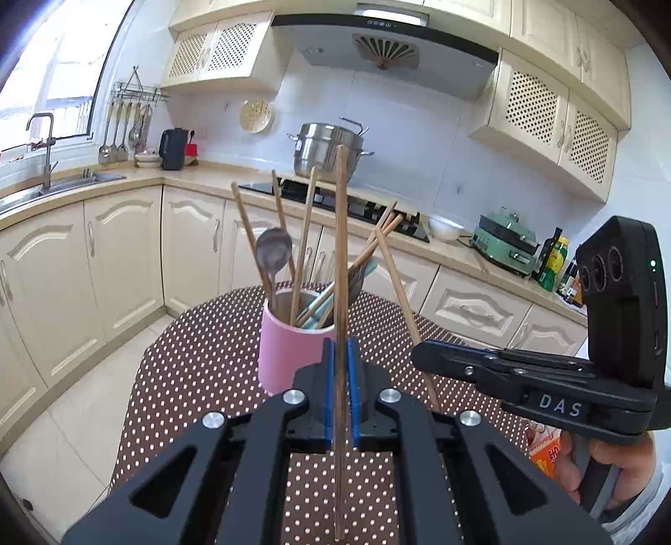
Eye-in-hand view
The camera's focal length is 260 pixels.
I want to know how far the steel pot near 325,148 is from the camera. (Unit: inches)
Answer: Seen from the camera, the steel pot near 325,148 lies at a depth of 37.4 inches.
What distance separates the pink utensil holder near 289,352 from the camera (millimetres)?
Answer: Seen from the camera, the pink utensil holder near 289,352 lies at a depth of 239 millimetres.
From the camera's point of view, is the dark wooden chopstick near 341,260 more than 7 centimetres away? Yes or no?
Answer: yes
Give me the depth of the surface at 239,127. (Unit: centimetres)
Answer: In camera coordinates, the surface at 239,127 has a depth of 135.5 centimetres.
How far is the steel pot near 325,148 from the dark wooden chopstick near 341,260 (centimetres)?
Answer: Taking depth into account, the steel pot near 325,148 and the dark wooden chopstick near 341,260 are 95.0 centimetres apart.
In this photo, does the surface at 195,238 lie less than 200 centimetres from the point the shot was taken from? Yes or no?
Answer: yes
